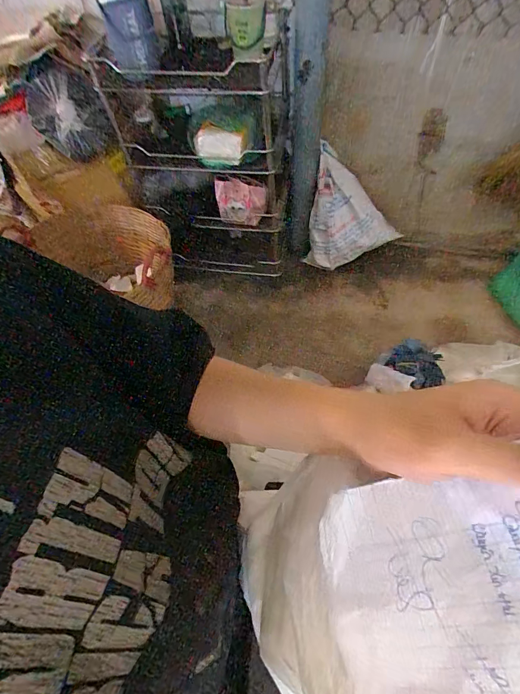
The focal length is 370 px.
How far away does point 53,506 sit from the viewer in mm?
216

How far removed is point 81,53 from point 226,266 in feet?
3.085

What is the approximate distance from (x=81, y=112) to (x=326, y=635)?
1528 millimetres

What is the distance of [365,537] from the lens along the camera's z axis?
0.223 meters

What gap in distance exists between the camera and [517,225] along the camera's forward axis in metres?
1.720

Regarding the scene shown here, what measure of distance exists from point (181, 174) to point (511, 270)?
1692mm

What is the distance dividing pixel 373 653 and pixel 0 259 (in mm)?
322

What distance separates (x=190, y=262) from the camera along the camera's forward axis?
1812 mm

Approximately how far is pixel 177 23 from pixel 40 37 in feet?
1.654

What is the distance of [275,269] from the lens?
185.5cm

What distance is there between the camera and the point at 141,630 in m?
0.264

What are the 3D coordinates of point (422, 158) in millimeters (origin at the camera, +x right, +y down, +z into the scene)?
(694, -806, 1595)

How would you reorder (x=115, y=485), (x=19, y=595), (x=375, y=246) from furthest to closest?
(x=375, y=246) > (x=115, y=485) > (x=19, y=595)

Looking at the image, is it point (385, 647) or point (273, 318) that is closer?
point (385, 647)

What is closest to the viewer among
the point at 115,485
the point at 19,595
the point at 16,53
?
the point at 19,595

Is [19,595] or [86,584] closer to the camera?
[19,595]

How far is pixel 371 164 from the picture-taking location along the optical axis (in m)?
1.730

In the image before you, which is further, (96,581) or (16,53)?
(16,53)

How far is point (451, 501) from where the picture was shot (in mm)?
205

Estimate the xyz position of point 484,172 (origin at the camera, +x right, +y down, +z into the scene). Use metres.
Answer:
(0.944, -0.731, 1.570)

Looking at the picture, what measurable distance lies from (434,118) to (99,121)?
120.5 cm

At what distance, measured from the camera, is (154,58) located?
3.749 ft

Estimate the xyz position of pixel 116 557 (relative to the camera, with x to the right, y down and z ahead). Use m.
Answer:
(-0.095, 0.139, 0.247)
